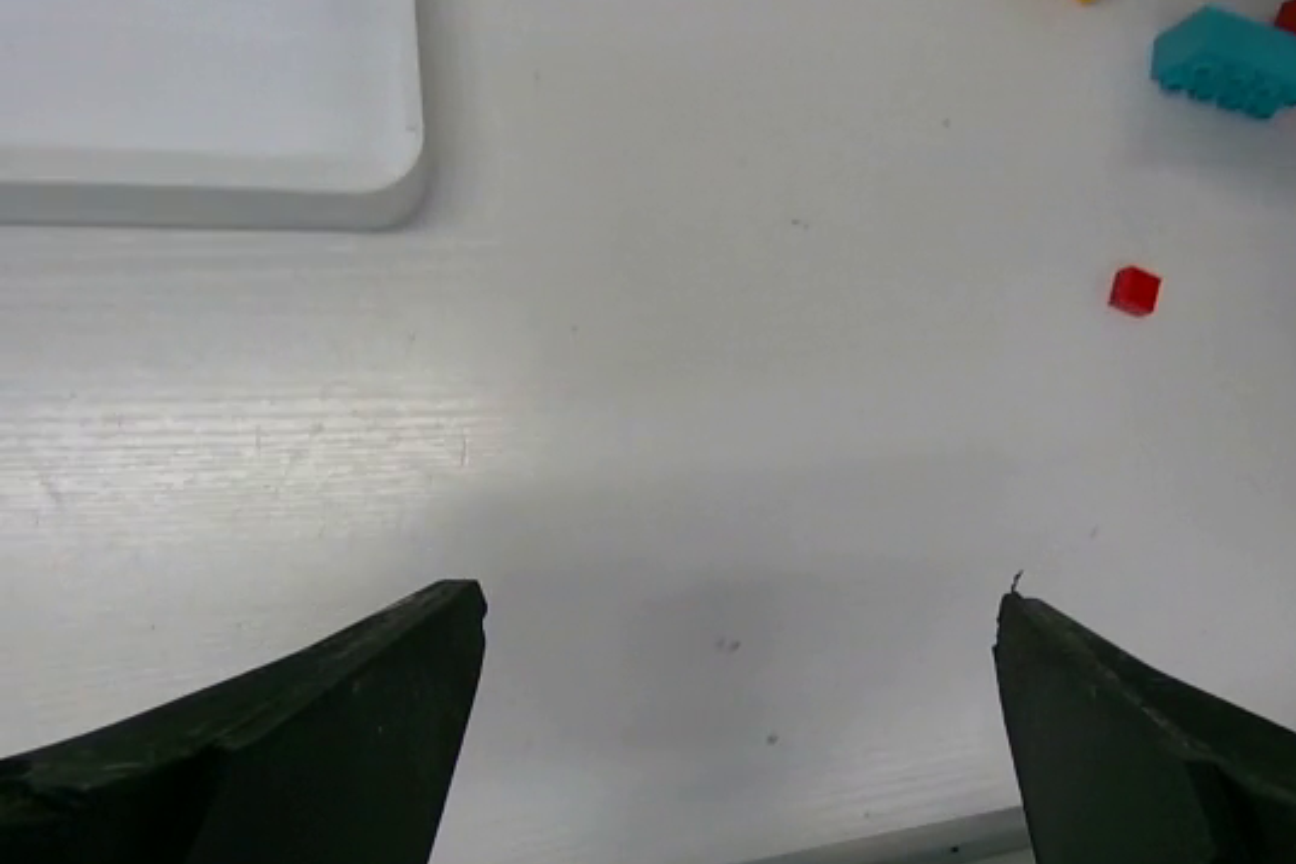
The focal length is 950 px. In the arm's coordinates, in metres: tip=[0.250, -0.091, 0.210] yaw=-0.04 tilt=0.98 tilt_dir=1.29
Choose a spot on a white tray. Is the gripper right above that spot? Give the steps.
White tray: pixel (170, 95)
Going straight down, the gripper lands at: (577, 578)
Error right in the image ≈ -0.129 m
Error up in the image ≈ 0.150 m
Image right, in the arm's axes = (cos(yaw), sin(yaw)) = (cos(-0.04), sin(-0.04)) = (0.999, -0.040)
Image up, in the arm's axes = (-sin(yaw), cos(yaw)) = (0.040, 0.999)
Move = error right × image right + error up × image up = -0.129 × (0.999, -0.040) + 0.150 × (0.040, 0.999) = (-0.123, 0.155) m
Goal = tip + move = (0.250, -0.091) + (-0.123, 0.155) = (0.127, 0.064) m
Distance to move = √((-0.123)² + 0.155²) = 0.198 m
Lined up (within 0.02 m)? 0.198 ≥ 0.02, so no
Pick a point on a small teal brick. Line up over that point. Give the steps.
Small teal brick: pixel (1246, 66)
Going straight down, the gripper lands at: (577, 578)
Error right in the image ≈ 0.262 m
Error up in the image ≈ 0.211 m
Image right, in the arm's axes = (cos(yaw), sin(yaw)) = (cos(-0.04), sin(-0.04)) = (0.999, -0.040)
Image up, in the arm's axes = (-sin(yaw), cos(yaw)) = (0.040, 0.999)
Move = error right × image right + error up × image up = 0.262 × (0.999, -0.040) + 0.211 × (0.040, 0.999) = (0.270, 0.200) m
Goal = tip + move = (0.250, -0.091) + (0.270, 0.200) = (0.520, 0.109) m
Distance to move = √(0.270² + 0.200²) = 0.336 m
Lined up before moving (within 0.02 m)? 0.336 ≥ 0.02, so no
